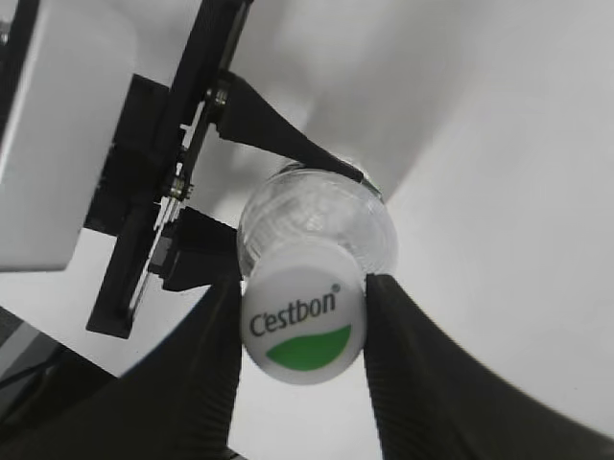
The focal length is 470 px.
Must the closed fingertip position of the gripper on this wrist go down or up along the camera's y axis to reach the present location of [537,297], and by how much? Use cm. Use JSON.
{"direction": "down", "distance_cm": 2.4}

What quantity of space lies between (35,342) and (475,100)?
695 millimetres

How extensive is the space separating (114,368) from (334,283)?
26.7 cm

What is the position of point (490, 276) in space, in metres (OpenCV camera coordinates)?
(0.106, 0.038, 0.277)

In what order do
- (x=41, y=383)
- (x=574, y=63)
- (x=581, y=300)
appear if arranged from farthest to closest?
1. (x=41, y=383)
2. (x=581, y=300)
3. (x=574, y=63)

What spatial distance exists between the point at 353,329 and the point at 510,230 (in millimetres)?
196

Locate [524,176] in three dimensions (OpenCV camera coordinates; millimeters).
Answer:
(119, -20, 262)

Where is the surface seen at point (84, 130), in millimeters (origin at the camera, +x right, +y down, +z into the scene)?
(-50, -18, 106)

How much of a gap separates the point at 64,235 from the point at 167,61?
0.18 metres

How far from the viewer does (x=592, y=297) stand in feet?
0.90

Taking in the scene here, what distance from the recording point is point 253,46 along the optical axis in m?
0.26

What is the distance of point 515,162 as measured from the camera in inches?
10.26

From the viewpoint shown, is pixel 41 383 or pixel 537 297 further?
pixel 41 383

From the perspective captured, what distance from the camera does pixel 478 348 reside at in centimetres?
28.8

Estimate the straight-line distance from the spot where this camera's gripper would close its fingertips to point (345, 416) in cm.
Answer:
21.7

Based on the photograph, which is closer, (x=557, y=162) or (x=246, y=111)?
(x=246, y=111)

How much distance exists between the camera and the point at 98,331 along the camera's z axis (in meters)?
0.19

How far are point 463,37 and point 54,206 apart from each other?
0.22m

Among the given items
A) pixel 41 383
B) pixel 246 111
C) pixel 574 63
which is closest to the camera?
pixel 246 111

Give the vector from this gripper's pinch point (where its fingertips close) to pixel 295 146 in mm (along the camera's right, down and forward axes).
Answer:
(-4, -52, 67)

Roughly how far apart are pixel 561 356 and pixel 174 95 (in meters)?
0.27

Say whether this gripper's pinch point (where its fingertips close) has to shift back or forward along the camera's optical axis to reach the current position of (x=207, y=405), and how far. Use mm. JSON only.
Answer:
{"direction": "back", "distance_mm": 38}

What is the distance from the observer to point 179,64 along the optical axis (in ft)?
0.51

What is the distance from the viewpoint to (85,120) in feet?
0.34

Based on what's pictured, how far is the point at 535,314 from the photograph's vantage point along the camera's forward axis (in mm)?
280

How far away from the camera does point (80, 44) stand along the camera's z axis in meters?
0.10

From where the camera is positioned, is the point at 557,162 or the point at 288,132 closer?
the point at 288,132
